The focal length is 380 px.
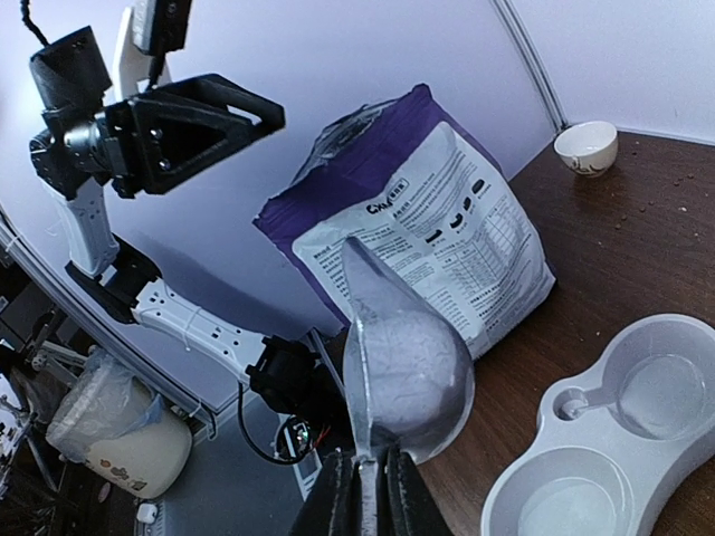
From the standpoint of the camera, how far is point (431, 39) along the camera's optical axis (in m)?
0.629

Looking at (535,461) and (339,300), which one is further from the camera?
(339,300)

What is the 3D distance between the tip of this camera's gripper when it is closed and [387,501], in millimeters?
26

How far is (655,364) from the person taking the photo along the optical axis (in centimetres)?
29.5

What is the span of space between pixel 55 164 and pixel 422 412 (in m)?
0.337

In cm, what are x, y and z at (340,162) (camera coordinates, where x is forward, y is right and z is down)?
(30.8, -1.9, -8.6)

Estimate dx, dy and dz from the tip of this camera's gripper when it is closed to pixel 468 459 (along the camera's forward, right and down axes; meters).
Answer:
(0.275, 0.114, 0.158)

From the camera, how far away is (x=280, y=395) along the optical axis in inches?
18.22

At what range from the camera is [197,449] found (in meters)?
0.660

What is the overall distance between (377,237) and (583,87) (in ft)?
2.068

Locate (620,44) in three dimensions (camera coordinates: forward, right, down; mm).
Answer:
(483, 457, -392)

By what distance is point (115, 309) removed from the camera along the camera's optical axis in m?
0.435

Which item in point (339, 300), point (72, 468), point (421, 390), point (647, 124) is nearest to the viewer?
point (421, 390)

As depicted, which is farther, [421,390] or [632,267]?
[632,267]

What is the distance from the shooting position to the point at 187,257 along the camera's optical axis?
61.5cm

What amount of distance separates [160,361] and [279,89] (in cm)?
54.5

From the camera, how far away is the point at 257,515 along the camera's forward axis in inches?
18.03

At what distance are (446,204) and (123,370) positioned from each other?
632 millimetres

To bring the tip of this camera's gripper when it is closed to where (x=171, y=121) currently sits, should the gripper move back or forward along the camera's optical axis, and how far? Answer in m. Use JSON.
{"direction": "forward", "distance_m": 0.114}

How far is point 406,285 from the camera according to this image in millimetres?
124

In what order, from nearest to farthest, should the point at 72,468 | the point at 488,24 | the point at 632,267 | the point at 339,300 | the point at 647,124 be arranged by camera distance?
the point at 339,300 < the point at 632,267 < the point at 647,124 < the point at 488,24 < the point at 72,468

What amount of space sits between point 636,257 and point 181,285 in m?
0.718

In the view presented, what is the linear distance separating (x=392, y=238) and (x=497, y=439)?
0.803ft

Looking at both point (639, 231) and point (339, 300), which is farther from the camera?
point (639, 231)

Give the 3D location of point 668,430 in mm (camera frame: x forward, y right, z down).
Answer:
(243, 278, 150)

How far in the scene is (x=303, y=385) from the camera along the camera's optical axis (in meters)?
0.481

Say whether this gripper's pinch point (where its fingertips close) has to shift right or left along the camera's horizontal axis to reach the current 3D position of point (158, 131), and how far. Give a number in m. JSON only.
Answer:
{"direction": "left", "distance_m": 0.131}
